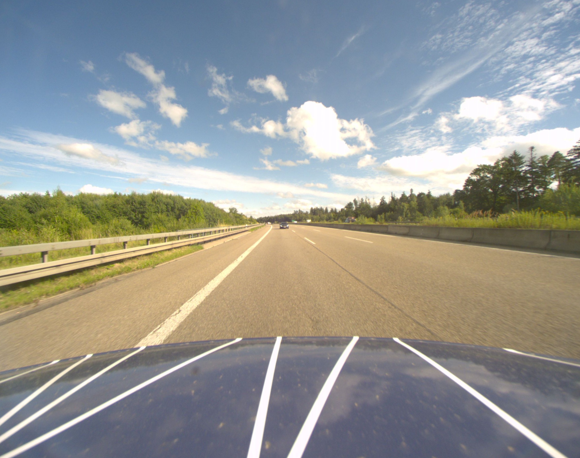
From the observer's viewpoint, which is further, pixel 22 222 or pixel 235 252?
pixel 22 222

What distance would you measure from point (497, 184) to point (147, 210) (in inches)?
4502

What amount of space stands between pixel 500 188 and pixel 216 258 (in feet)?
302

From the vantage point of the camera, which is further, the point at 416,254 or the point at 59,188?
the point at 59,188

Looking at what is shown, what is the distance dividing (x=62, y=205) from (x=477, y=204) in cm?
11171

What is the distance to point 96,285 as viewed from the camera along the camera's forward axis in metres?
6.01

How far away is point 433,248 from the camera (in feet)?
39.0

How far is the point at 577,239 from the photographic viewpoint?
343 inches

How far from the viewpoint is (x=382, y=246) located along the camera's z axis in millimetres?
13274

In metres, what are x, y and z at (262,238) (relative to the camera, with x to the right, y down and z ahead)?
(-2.72, 0.94, 21.67)

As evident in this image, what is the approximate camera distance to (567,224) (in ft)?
32.8

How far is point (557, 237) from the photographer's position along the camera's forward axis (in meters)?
9.31

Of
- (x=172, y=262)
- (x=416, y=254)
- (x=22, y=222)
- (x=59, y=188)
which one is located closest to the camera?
(x=172, y=262)

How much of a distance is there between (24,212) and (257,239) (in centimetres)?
6923

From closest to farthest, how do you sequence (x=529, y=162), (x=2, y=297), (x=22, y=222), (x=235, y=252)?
(x=2, y=297) < (x=235, y=252) < (x=22, y=222) < (x=529, y=162)

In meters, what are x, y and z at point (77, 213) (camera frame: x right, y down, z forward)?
(-34.10, -2.56, 34.63)

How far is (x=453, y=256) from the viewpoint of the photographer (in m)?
9.49

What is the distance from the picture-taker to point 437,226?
16.6 m

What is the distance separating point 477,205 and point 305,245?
93553mm

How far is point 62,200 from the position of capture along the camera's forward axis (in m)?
35.8

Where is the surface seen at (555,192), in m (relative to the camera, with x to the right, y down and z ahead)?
(34.81, -4.86, 31.42)

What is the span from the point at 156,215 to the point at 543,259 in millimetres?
81545
